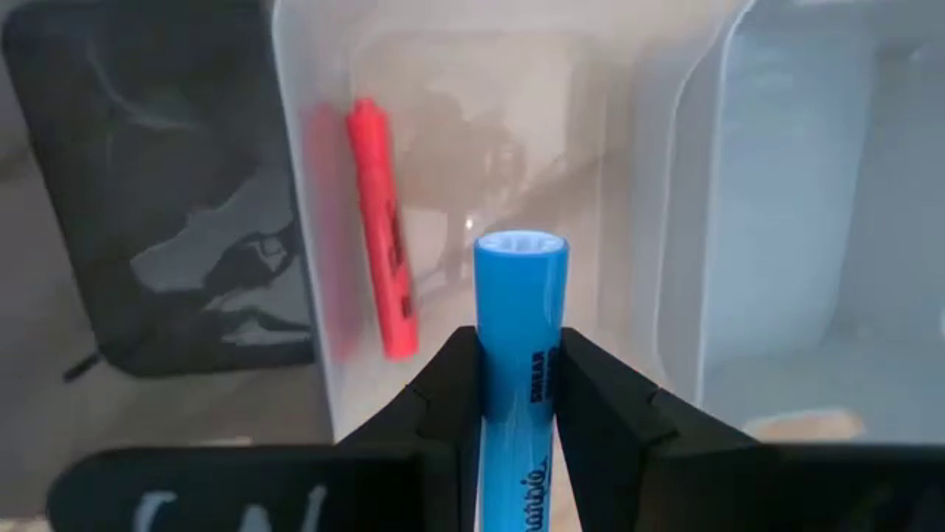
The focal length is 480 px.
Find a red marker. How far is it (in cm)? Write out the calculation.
Location: (381, 223)
Opposite edges: (365, 100), (400, 359)
Apparent span = √((400 - 365)² + (359 - 100)²) = 261 px
Physical span ≈ 12.1 cm
Depth = focal length · physical span / apparent span = 480 · 12.1 / 261 = 22.3 cm
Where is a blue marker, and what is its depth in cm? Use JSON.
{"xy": [516, 355], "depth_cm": 9.0}
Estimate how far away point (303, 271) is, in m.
0.24
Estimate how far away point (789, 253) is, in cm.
26.6
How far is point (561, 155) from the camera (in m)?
0.23
